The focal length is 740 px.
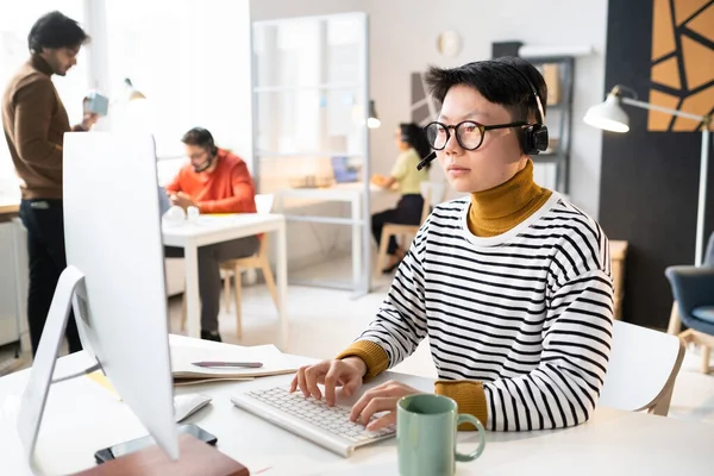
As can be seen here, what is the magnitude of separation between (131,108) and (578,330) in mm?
4209

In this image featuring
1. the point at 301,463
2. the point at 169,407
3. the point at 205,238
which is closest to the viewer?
the point at 169,407

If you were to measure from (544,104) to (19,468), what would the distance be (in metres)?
1.00

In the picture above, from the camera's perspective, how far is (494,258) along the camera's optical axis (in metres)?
1.27

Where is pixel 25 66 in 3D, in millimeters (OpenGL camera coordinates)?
(-1324, 687, -2947)

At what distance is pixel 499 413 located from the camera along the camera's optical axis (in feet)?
3.48

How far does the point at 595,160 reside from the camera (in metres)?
5.86

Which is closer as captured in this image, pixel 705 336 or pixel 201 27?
pixel 705 336

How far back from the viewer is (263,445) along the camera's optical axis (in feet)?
3.38

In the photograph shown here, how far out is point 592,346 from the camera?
1099 millimetres

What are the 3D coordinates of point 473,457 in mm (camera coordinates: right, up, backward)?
(139, -263, -883)

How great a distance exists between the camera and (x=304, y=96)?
211 inches

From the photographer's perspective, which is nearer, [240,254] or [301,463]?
[301,463]

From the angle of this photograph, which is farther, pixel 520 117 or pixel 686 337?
pixel 686 337

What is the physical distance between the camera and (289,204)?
17.8 ft

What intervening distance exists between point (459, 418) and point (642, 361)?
0.72 m

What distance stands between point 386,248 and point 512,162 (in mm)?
4417

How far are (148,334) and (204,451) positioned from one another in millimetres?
240

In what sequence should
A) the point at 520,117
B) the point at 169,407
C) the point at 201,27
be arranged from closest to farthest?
the point at 169,407, the point at 520,117, the point at 201,27

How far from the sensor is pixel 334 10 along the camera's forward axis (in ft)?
20.6

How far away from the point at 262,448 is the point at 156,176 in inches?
18.7

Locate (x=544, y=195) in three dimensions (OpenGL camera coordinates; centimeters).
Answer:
(33, 7, -129)

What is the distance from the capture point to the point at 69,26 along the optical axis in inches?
119
